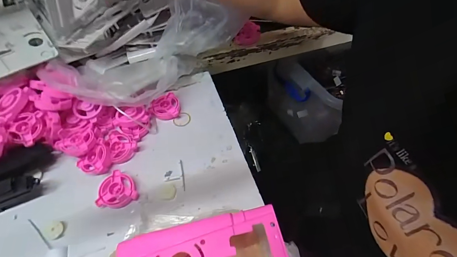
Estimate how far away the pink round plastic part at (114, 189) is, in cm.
36.9
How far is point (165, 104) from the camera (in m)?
0.442
